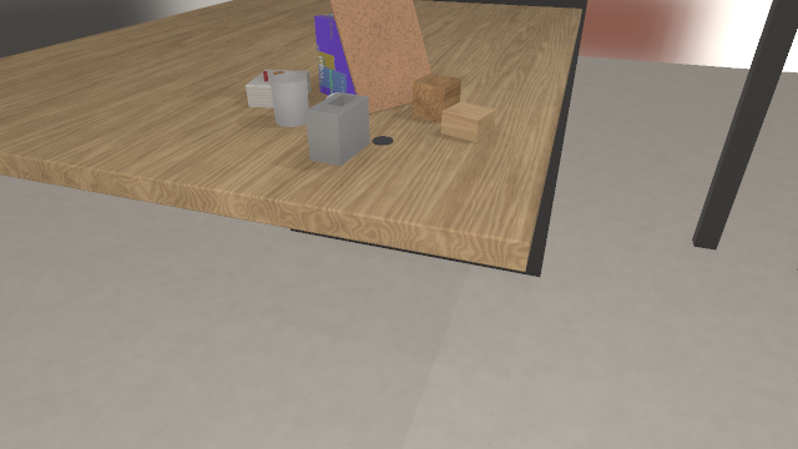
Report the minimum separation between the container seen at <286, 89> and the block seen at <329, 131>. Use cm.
6.7
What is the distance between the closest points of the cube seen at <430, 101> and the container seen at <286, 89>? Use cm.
13.1
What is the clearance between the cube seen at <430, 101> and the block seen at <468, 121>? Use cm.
1.7
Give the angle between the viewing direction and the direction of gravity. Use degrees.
59
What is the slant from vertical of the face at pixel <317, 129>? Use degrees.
0
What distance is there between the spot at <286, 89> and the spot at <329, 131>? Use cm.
12.7
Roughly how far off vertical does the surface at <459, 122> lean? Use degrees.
1
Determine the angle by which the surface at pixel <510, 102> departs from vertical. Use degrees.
90
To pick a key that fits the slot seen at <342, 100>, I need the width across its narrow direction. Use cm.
1.9
